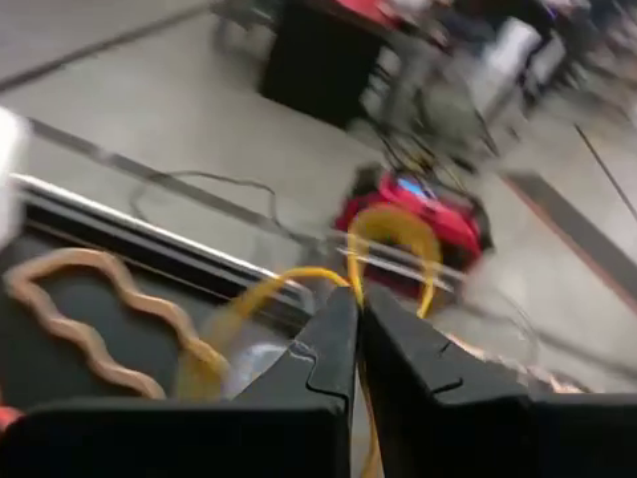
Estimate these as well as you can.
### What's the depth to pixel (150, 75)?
Depth: 226.0 cm.

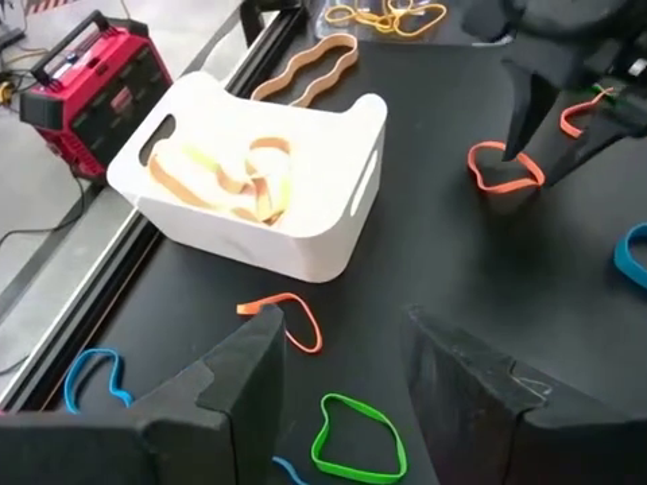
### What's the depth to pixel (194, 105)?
Depth: 38.7 cm.

